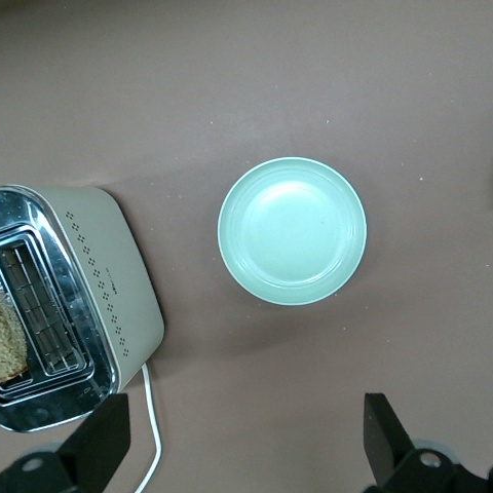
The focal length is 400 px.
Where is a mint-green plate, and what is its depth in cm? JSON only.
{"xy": [292, 225], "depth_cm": 54.9}
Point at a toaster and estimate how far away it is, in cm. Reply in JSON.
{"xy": [57, 251], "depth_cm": 38.3}
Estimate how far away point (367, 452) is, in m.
0.145
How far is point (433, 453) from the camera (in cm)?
10.5
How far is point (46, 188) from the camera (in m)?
0.411
